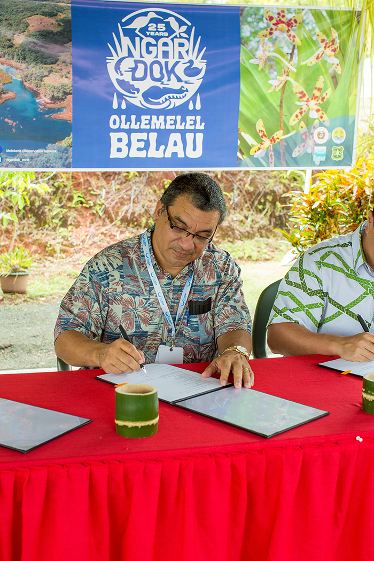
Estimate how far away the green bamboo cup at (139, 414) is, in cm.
122.0
